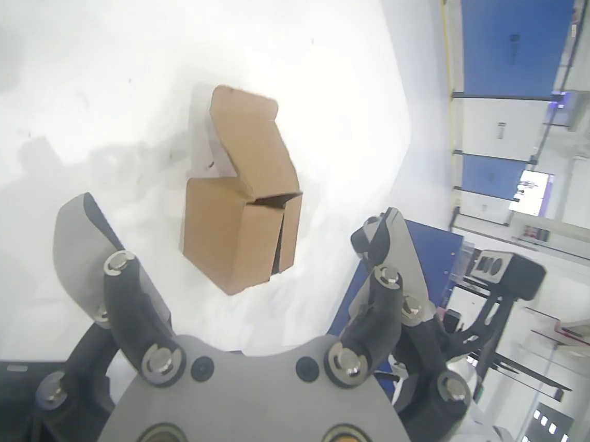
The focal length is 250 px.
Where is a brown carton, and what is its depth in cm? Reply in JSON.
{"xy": [241, 221], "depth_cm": 19.0}
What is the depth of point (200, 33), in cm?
20.9
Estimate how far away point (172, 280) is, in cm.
25.4
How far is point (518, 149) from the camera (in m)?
3.135
